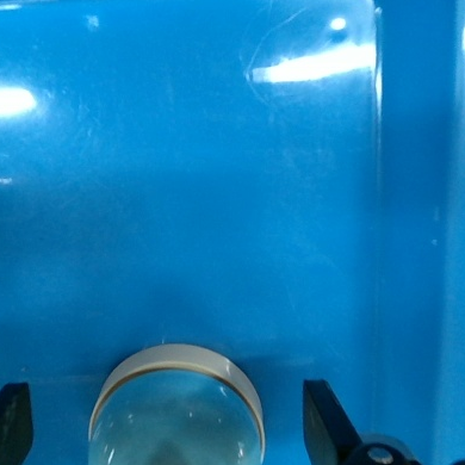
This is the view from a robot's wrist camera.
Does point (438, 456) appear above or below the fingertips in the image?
below
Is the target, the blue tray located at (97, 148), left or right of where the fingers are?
left
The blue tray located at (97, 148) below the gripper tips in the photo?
no
